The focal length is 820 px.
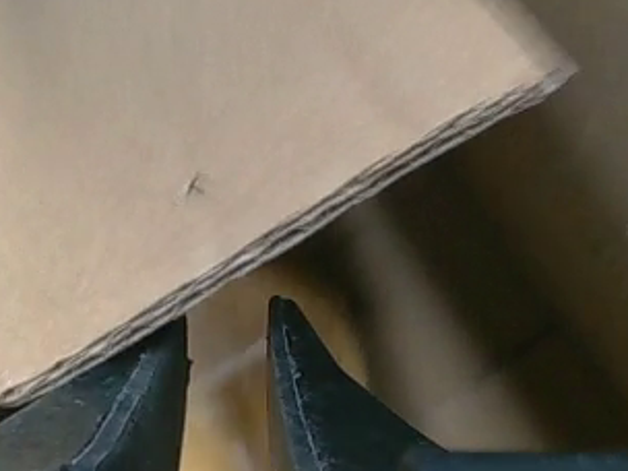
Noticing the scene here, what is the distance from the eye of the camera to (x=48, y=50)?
0.449 ft

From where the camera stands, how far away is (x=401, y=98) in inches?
4.37

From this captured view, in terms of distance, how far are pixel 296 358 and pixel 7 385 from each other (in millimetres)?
40

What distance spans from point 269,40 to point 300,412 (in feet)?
0.18

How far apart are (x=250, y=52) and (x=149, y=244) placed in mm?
33

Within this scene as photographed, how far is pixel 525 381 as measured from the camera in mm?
334

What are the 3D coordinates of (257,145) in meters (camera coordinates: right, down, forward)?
(-0.008, -0.013, 0.114)

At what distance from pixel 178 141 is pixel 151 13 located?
2.8 centimetres

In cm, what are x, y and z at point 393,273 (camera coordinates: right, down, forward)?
(3.3, 1.6, 34.3)

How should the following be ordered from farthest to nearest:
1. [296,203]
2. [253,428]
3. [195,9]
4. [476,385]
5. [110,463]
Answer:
[476,385] > [253,428] > [195,9] > [296,203] > [110,463]

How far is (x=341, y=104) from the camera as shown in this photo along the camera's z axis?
113mm

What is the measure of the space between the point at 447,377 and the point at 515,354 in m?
0.03

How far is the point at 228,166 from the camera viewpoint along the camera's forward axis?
0.372 feet

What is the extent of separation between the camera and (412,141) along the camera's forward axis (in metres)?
0.11

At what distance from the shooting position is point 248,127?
0.12 m

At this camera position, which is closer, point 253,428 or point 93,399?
point 93,399

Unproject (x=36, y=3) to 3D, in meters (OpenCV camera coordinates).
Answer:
(-0.051, -0.042, 0.144)

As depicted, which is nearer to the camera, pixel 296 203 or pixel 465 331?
pixel 296 203

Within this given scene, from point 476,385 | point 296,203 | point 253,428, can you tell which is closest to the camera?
point 296,203

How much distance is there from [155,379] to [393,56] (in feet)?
0.18

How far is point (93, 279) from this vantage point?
0.364 feet

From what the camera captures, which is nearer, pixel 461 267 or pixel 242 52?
pixel 242 52

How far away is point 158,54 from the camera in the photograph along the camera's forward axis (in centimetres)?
12.7
